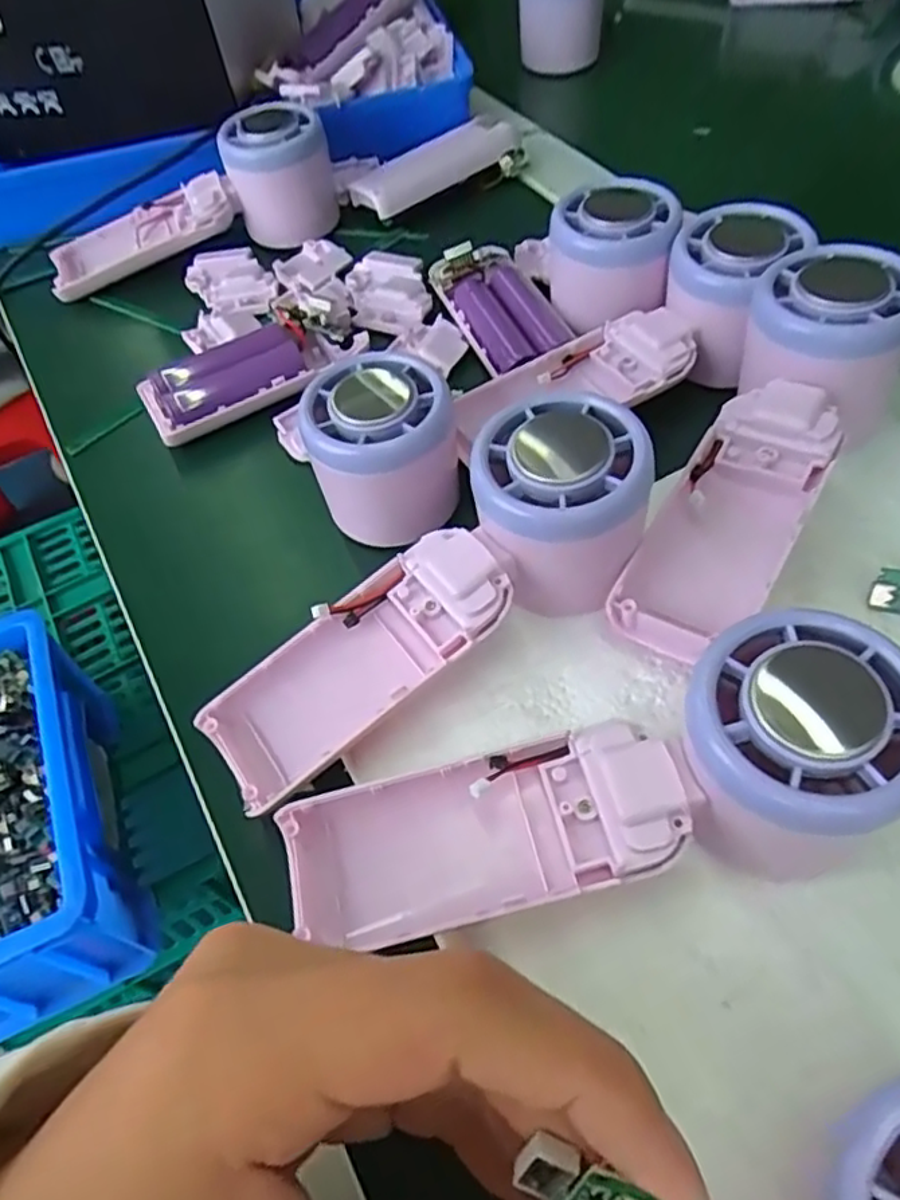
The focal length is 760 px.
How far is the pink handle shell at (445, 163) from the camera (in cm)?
43.6
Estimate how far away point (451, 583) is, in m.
0.226
